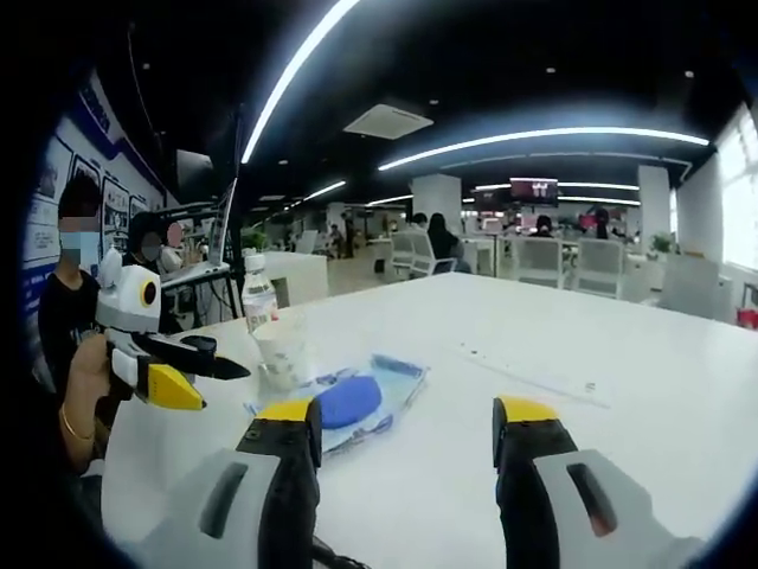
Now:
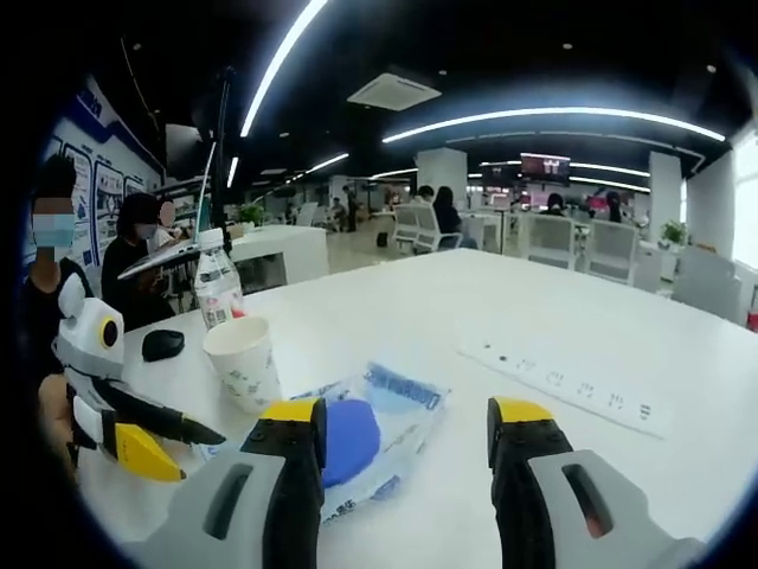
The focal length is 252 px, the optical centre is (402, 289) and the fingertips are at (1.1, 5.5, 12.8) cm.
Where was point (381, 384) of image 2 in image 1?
[382, 367]
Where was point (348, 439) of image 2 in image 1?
[357, 398]
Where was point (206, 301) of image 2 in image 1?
[252, 308]
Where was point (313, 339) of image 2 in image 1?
[327, 343]
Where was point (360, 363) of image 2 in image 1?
[366, 357]
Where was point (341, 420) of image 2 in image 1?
[351, 388]
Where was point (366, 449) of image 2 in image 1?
[371, 404]
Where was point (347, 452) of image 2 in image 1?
[355, 406]
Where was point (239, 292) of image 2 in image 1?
[276, 303]
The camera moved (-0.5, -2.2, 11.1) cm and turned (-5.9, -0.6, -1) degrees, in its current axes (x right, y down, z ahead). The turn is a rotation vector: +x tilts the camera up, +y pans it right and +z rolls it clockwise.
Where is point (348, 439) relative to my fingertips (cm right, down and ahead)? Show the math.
Same point in image 1: (357, 398)
Lens distortion: too large to triangulate
Estimated depth ≈ 16.9 cm
Right of the camera ≈ -4.2 cm
Down from the camera ≈ 11.8 cm
Offset = (right, down, depth) - fingertips = (-4.2, 11.8, 16.9) - (1.1, 5.5, 12.8) = (-5.3, 6.3, 4.1) cm
Between the fingers? no
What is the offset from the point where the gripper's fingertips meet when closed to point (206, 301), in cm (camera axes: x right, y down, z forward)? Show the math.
Same point in image 1: (252, 308)
Lens distortion: too large to triangulate
Estimated depth ≈ 21.0 cm
Right of the camera ≈ -21.1 cm
Down from the camera ≈ 1.3 cm
Offset = (right, down, depth) - fingertips = (-21.1, 1.3, 21.0) - (1.1, 5.5, 12.8) = (-22.2, -4.2, 8.2) cm
Between the fingers? no
